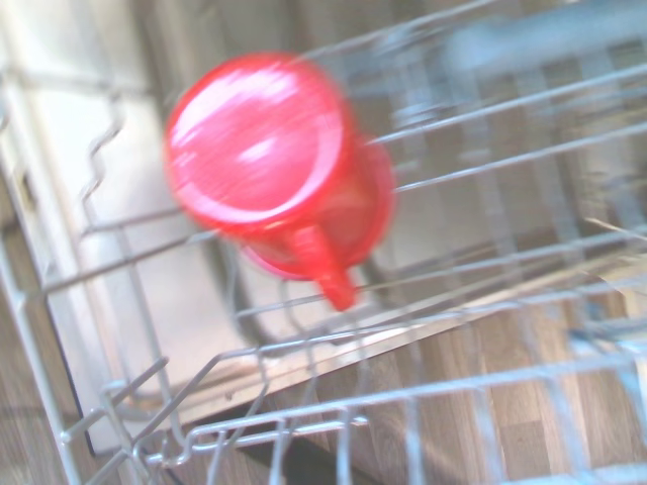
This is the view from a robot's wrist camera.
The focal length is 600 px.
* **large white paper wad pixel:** Not in this picture
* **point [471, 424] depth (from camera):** 98.4 centimetres
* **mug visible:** Yes
